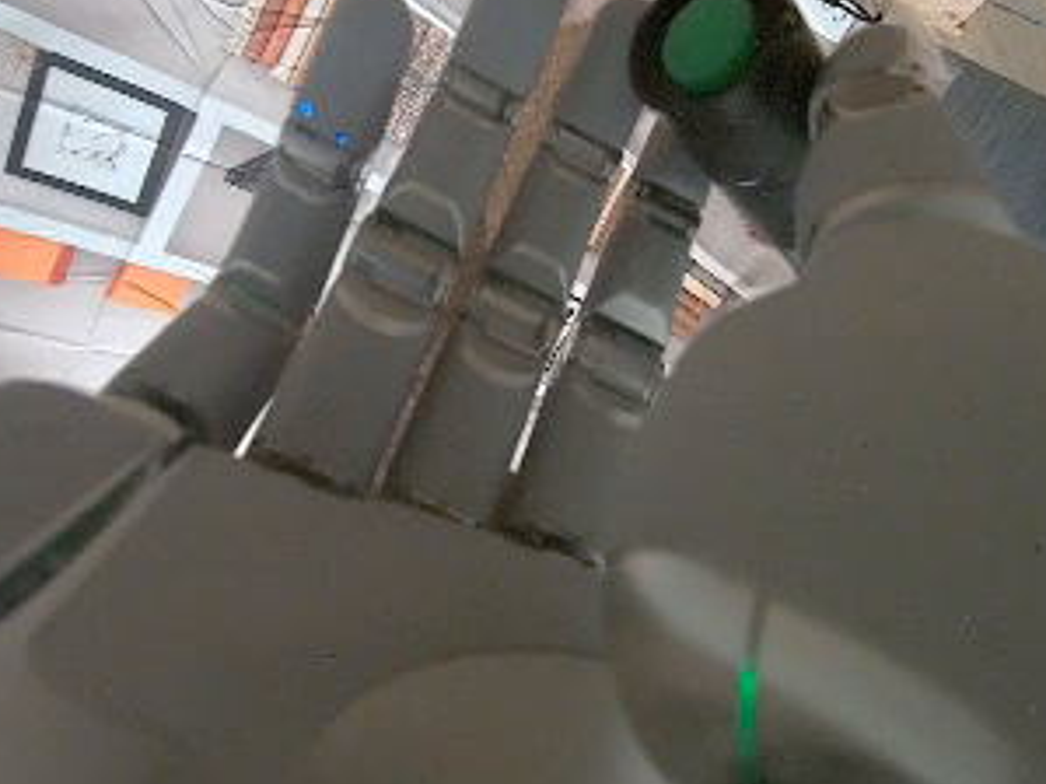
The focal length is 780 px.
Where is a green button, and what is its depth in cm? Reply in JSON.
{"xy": [708, 47], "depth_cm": 11.9}
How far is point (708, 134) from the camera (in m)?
0.127
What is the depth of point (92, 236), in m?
0.648
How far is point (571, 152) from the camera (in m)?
0.133
